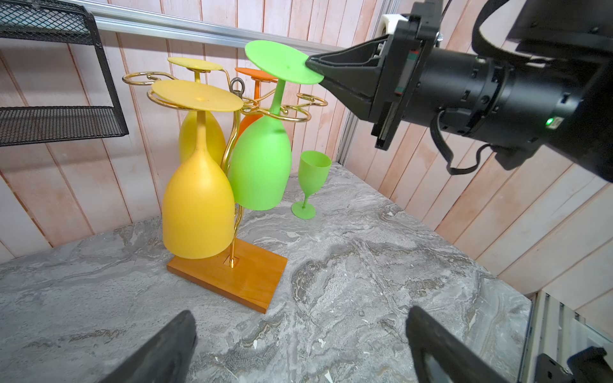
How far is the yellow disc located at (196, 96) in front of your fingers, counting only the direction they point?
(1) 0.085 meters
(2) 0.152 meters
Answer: 2
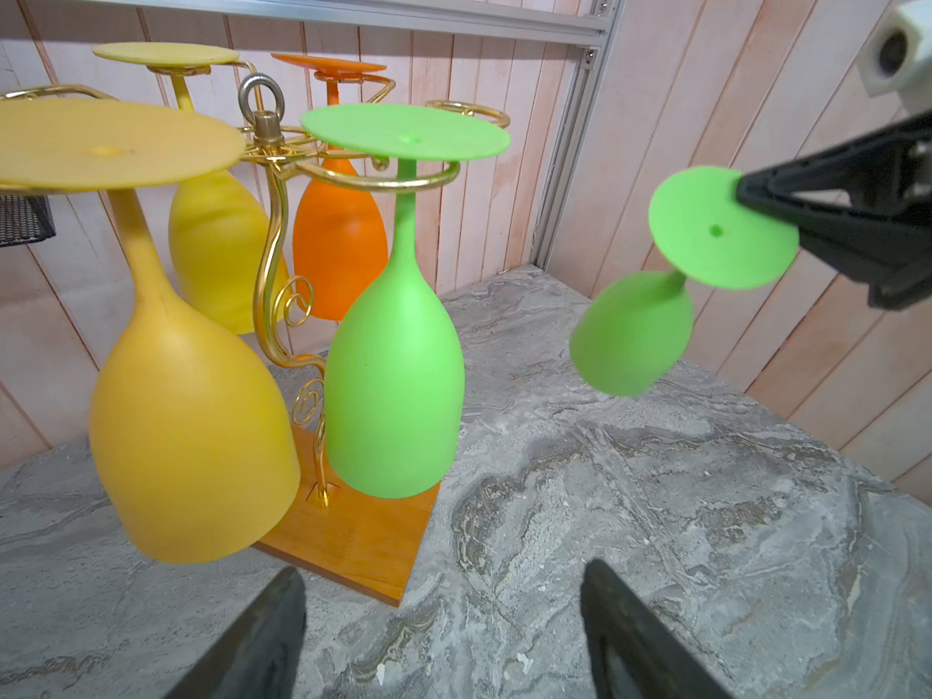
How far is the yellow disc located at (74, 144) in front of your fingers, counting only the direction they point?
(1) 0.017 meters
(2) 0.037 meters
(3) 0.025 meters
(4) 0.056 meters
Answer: 4
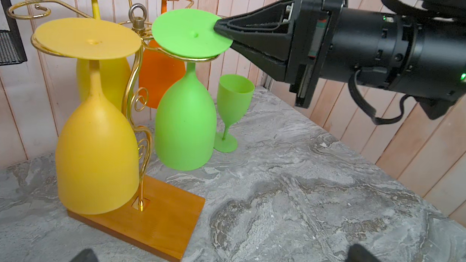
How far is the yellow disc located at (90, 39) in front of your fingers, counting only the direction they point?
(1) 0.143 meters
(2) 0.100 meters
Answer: 1
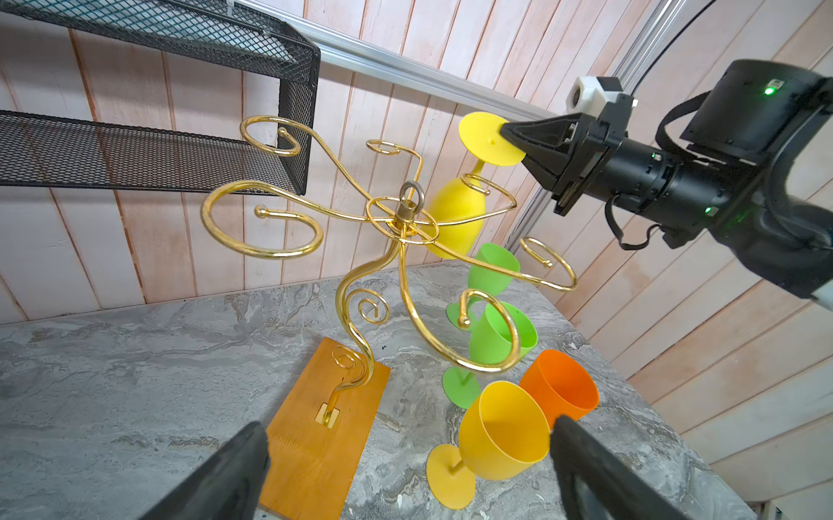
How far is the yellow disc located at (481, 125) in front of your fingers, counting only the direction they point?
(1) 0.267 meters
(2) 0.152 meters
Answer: 1
